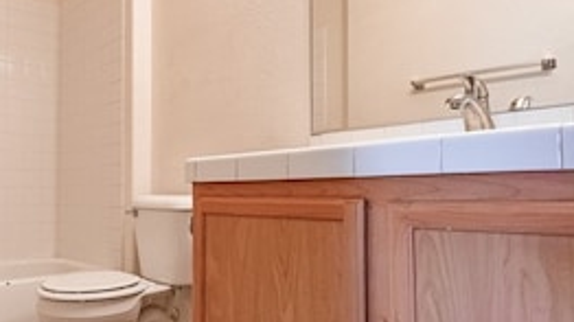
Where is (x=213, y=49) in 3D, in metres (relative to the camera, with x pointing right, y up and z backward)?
(-0.33, 0.45, -1.89)

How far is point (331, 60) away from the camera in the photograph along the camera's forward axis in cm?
162

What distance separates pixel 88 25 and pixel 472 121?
1943 millimetres

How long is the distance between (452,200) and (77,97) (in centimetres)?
213

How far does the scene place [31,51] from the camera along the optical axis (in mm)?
2405

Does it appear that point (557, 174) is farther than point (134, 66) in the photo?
No

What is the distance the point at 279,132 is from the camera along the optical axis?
1.69m

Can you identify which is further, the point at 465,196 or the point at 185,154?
the point at 185,154

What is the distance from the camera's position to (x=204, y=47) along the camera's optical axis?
6.30ft

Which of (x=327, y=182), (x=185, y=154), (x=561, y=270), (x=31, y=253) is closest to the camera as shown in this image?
(x=561, y=270)

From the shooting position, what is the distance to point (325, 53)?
1629 millimetres

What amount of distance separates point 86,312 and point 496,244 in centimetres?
120

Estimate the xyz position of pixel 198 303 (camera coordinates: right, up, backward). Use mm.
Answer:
(-237, -358, -1141)

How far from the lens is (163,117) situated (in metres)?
2.08

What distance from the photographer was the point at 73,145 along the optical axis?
2365 millimetres

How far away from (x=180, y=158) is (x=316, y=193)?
117cm

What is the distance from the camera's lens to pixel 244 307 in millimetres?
1043

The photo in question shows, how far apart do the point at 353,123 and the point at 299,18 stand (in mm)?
409

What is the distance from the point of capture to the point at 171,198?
1.84 meters

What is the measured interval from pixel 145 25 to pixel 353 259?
170 centimetres

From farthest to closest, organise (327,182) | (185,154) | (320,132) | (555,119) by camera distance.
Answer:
(185,154) → (320,132) → (555,119) → (327,182)

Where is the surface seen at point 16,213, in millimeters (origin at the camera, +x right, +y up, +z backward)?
(-1505, -289, -2287)

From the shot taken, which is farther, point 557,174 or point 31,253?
point 31,253
